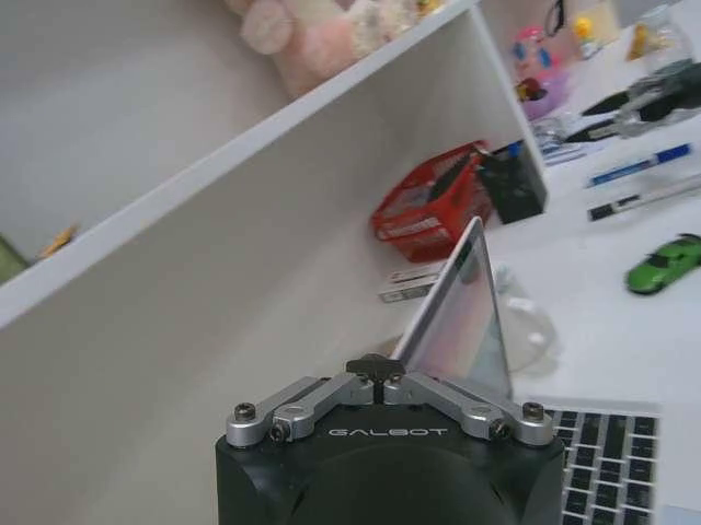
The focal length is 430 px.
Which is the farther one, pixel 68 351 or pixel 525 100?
pixel 525 100

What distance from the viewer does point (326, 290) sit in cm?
71.7

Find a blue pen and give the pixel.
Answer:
(638, 167)

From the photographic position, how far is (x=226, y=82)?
2.174 ft

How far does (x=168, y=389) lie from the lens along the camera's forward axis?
51.0 centimetres

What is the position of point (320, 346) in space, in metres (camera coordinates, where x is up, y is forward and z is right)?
(-0.125, 0.685, -0.046)

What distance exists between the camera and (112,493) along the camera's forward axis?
45.1cm

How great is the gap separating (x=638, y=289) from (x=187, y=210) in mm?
550

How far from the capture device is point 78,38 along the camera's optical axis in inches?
20.10

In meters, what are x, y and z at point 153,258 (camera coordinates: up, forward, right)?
(0.011, 0.521, -0.237)

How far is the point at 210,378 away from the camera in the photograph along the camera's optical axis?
55.1 cm

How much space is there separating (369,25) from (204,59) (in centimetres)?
25.4

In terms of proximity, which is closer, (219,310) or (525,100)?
(219,310)

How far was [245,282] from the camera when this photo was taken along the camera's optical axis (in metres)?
0.609

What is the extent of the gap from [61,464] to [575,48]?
1.553 m

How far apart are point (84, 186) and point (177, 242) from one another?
0.389 ft

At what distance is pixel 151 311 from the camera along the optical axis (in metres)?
0.511
